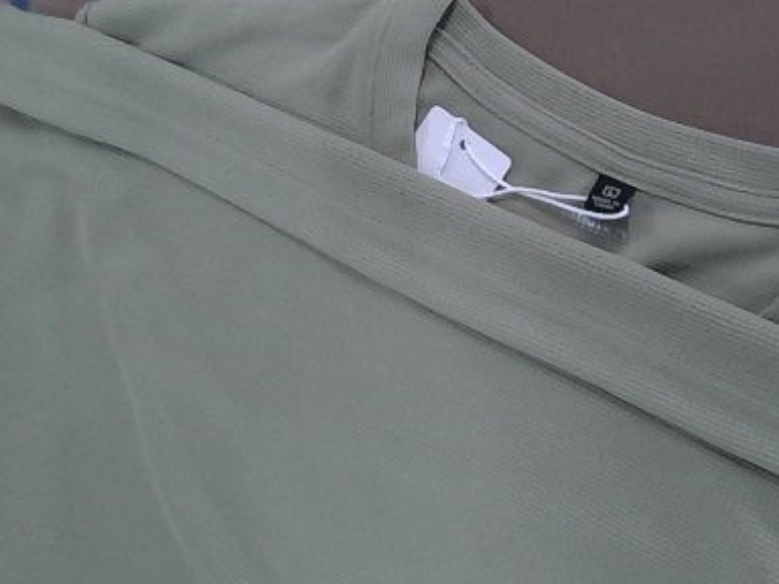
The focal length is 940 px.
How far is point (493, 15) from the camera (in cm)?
35.3
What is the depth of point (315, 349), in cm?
36.9
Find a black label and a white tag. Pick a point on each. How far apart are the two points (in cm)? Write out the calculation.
Black label: pixel (607, 195), depth ~ 33.7 cm
White tag: pixel (441, 157), depth ~ 35.7 cm
Difference across the image ~ 6.3 cm
Depth difference = 35.7 - 33.7 = 2.0 cm
Distance = sqrt(difference across the image**2 + depth difference**2) = sqrt(6.3**2 + 2.0**2) = 6.6 cm
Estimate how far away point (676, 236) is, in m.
0.33
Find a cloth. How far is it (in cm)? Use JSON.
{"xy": [264, 420], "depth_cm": 37.5}
